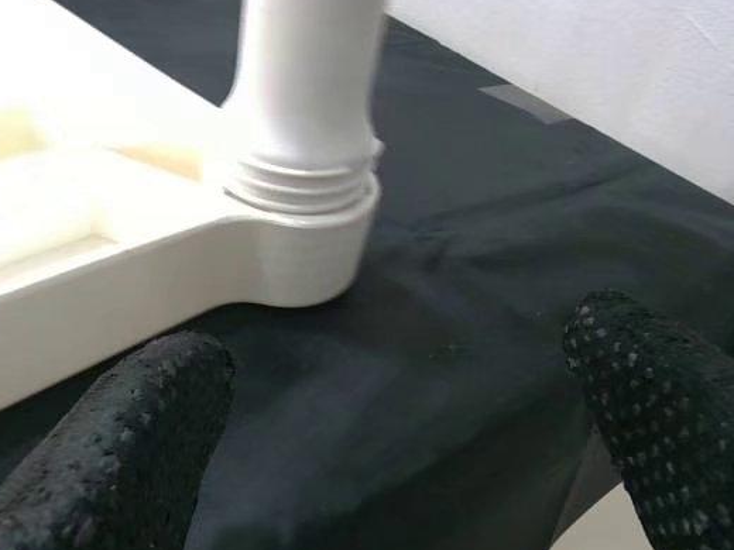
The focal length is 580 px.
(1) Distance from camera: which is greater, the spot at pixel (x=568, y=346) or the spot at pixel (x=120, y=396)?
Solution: I think the spot at pixel (x=568, y=346).
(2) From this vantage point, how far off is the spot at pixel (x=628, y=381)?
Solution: Close to 7.9 cm.
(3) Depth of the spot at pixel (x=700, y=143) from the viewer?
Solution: Looks like 40.4 cm.
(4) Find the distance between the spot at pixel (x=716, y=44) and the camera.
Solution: Somewhere near 38.3 cm.
